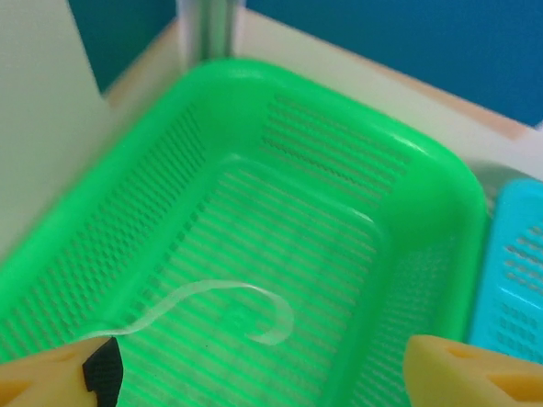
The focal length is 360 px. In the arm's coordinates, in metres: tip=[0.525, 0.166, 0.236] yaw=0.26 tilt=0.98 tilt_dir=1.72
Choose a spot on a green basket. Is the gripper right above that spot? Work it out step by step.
Green basket: at (422, 175)
Where the gripper would land: (222, 401)
Offset right in the picture ≈ 0.157 m
Offset up in the picture ≈ 0.165 m
Picture right, in the arm's axes = (cos(yaw), sin(yaw)) = (cos(0.26), sin(0.26)) = (0.966, 0.257)
Picture up, in the arm's axes = (-sin(yaw), cos(yaw)) = (-0.257, 0.966)
Move = offset right × picture right + offset up × picture up = 0.157 × (0.966, 0.257) + 0.165 × (-0.257, 0.966) = (0.109, 0.200) m
Target = tip + move = (0.525, 0.166) + (0.109, 0.200) = (0.634, 0.366) m
Distance to move = √(0.109² + 0.200²) = 0.228 m
Lined up (within 0.02 m)? 0.228 ≥ 0.02, so no
